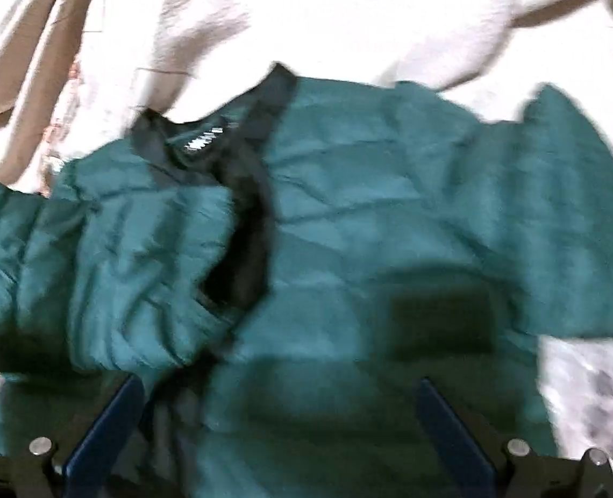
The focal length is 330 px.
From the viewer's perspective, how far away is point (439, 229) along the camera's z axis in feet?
0.631

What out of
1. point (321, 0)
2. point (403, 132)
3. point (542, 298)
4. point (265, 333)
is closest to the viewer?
point (542, 298)

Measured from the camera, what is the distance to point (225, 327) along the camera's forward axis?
0.196 m

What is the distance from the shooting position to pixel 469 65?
9.61 inches

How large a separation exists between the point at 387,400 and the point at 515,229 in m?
0.118

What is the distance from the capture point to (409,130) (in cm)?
22.7

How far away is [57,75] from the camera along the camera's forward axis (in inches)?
11.90

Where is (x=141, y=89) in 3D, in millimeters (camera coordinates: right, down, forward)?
(-164, -169, 281)

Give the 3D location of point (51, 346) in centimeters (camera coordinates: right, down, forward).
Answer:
(-18.5, 6.7, 18.0)

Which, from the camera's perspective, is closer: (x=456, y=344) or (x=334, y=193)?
(x=456, y=344)

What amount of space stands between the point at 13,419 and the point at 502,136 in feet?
1.442

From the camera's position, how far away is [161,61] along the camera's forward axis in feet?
0.889

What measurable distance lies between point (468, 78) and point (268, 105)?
18.9 cm

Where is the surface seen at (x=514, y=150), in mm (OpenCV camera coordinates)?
(135, -66, 177)

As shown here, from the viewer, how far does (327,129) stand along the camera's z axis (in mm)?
246

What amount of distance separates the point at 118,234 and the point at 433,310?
22.1 centimetres

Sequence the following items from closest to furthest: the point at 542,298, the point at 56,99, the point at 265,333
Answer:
1. the point at 542,298
2. the point at 265,333
3. the point at 56,99

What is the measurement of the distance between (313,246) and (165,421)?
0.147 metres

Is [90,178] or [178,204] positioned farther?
[90,178]

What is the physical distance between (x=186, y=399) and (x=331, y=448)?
87 millimetres

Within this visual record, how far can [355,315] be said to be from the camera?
193 millimetres

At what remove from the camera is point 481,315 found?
0.168m
